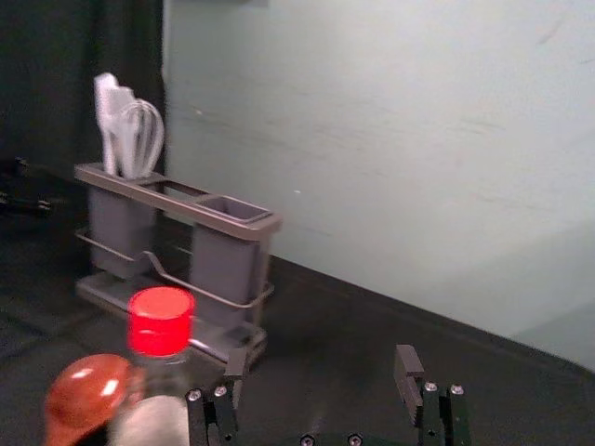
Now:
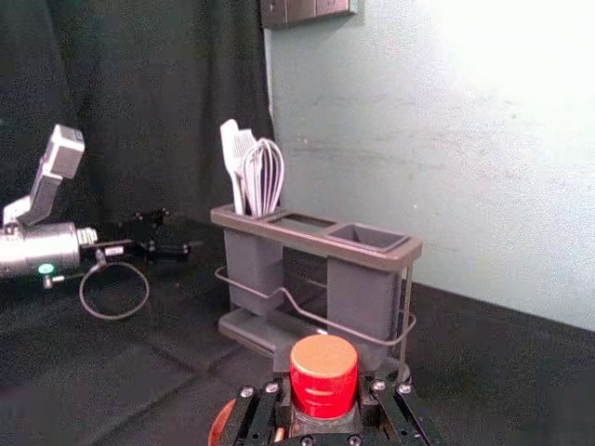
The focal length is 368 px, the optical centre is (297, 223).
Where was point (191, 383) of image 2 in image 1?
[36, 346]
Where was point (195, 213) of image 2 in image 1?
[61, 169]
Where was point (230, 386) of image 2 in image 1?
[84, 349]
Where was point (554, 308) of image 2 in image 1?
[399, 290]
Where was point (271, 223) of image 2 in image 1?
[141, 186]
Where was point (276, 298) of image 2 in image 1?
[143, 262]
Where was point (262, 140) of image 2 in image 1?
[139, 100]
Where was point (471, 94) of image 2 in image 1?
[355, 95]
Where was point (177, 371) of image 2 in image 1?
[19, 334]
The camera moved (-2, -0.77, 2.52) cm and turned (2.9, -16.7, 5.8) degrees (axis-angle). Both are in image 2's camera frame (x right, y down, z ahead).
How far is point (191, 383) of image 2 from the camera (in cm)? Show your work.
In image 1: (36, 346)
Lens distortion: small
Corrected for the turn = (36, 346) rotated by (-2.9, 16.7, -5.8) degrees = (182, 366)
Shift in y = 366 − 383 = -17 px
Pixels from centre = 366 − 223 = 143 px
Depth = (focal length × move down − pixels from centre × move ahead) / shift = (368 × (-0.77) − 143 × 2.52) / (-17) = (-283.36 − 360.36) / (-17) = -643.72 / (-17) = 37.9 cm
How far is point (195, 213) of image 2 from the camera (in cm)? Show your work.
In image 1: (61, 169)
Lens distortion: small
Corrected for the turn = (61, 169) rotated by (-2.9, 16.7, -5.8) degrees = (190, 210)
Shift in x = 190 − 195 = -5 px, too small to triangulate
Estimated depth ≈ 101.4 cm
